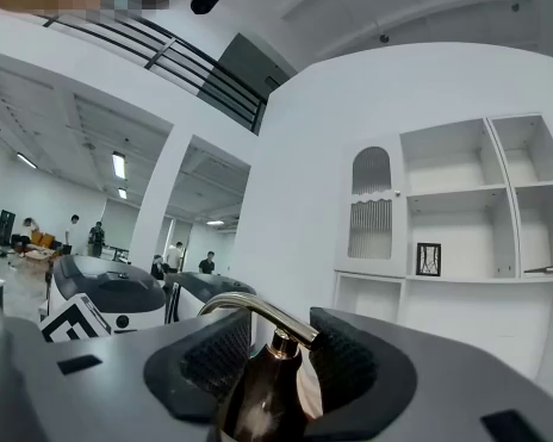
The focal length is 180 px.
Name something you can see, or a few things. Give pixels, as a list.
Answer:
- dark bronze cap (256,394)

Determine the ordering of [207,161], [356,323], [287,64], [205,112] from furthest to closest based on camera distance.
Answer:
[287,64]
[207,161]
[205,112]
[356,323]

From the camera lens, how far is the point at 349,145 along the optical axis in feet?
2.896

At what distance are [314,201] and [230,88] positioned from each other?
232.7 cm

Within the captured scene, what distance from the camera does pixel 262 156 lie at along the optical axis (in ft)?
6.653

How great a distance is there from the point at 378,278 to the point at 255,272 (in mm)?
1108

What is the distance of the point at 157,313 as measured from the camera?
696 millimetres

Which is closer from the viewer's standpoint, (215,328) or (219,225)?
(215,328)

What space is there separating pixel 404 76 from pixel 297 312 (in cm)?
192.7

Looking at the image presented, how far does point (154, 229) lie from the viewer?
138.6 centimetres

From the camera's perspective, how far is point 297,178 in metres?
1.506

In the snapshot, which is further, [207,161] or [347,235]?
[207,161]

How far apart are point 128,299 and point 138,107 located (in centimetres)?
167.9

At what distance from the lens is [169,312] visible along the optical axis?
39.67 inches

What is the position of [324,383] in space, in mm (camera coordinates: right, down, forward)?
(27, 96, 84)

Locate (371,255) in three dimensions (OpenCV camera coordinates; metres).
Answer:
(0.381, 0.141, 0.668)

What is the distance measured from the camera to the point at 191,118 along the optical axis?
163.7 cm

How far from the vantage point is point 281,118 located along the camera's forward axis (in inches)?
78.53
